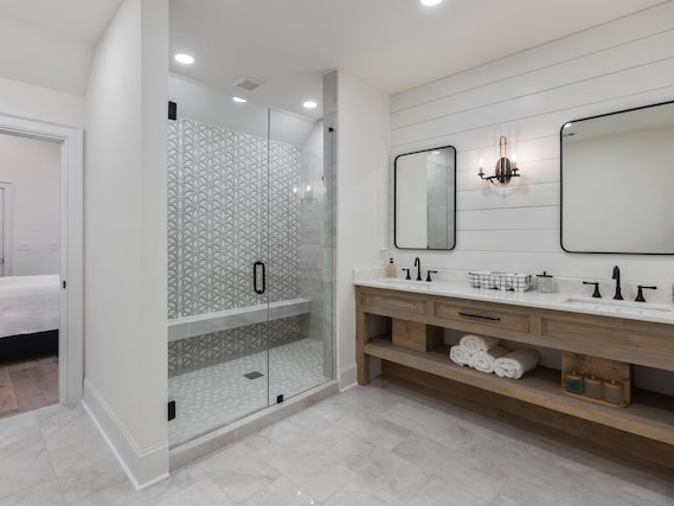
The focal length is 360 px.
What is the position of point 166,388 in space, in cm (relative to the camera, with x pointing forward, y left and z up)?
(192, 94, -74)

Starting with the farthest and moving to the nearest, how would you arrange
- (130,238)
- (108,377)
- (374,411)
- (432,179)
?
(432,179) > (374,411) > (108,377) > (130,238)

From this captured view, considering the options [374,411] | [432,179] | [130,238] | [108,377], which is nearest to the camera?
[130,238]

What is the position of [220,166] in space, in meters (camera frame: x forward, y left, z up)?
(2.96, 0.98, 0.73)

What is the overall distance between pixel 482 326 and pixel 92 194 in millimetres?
2892

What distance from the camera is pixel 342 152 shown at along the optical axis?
3033 millimetres

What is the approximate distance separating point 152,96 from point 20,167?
17.1 ft

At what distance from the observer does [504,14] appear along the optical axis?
228 cm

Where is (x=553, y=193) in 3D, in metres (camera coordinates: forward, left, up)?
(2.59, -1.53, 0.42)

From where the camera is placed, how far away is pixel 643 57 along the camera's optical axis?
7.41 ft

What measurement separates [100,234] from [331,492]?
2141 mm

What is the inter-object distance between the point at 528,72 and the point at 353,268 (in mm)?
1989

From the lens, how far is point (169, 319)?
2584mm

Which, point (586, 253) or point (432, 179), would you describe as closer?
point (586, 253)

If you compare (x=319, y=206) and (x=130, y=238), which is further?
(x=319, y=206)

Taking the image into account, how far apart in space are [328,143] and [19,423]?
3.09 m

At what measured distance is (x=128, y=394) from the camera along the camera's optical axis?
1909mm

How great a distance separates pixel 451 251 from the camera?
3104mm

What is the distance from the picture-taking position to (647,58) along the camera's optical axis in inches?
88.5

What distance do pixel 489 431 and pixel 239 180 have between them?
8.65 feet

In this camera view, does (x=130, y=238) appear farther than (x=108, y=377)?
No

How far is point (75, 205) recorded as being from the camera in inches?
106

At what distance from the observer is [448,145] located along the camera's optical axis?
10.2ft
